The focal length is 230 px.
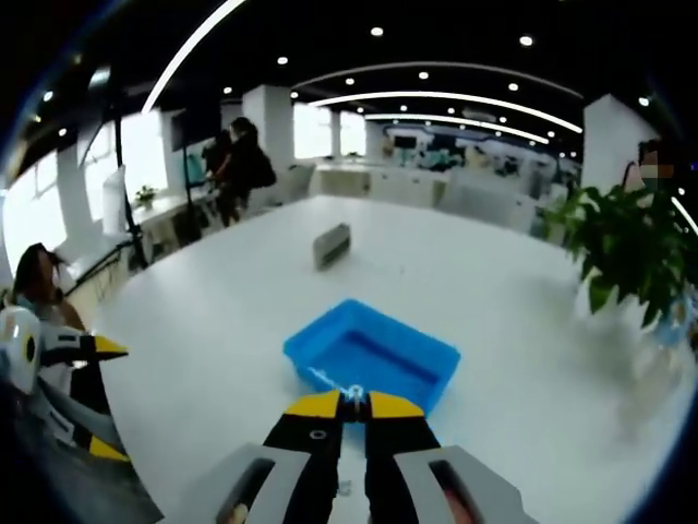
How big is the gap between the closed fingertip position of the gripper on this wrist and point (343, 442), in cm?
12.9

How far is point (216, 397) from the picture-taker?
0.227m

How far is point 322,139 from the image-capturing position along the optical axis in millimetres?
4688

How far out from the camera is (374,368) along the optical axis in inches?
10.98

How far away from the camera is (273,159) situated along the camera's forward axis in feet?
10.892

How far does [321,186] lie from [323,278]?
10.512 feet

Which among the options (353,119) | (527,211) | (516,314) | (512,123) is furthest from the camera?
(353,119)

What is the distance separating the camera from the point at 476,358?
0.284 meters

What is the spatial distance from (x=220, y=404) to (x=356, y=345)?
0.655 feet

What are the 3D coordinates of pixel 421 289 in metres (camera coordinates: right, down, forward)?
(0.134, 0.023, 0.433)

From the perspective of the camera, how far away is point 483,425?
19.6 cm

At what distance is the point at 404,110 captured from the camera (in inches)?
175.44

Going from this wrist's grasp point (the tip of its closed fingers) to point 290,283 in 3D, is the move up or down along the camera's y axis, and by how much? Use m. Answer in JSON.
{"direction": "up", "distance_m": 0.051}

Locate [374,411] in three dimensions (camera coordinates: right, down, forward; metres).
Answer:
(0.009, 0.053, 0.081)

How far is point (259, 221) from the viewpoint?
82.8cm

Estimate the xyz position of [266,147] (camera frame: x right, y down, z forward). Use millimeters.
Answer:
(-1370, -2084, 3105)

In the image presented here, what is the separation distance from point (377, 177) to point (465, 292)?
2.389 metres

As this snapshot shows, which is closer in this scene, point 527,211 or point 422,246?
point 422,246

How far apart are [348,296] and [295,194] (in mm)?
1793

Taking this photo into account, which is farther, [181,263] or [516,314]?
[181,263]

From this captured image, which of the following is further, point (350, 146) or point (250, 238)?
point (350, 146)

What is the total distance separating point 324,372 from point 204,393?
166 millimetres

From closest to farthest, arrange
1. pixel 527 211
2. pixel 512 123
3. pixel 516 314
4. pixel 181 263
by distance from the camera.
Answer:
pixel 516 314 < pixel 181 263 < pixel 527 211 < pixel 512 123

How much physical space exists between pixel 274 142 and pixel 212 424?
3.991m

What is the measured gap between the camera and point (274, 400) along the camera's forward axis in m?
0.237

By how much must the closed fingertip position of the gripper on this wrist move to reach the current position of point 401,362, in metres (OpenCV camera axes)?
(0.061, 0.049, 0.158)

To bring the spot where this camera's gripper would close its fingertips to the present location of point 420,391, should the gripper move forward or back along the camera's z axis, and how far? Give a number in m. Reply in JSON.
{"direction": "forward", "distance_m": 0.120}
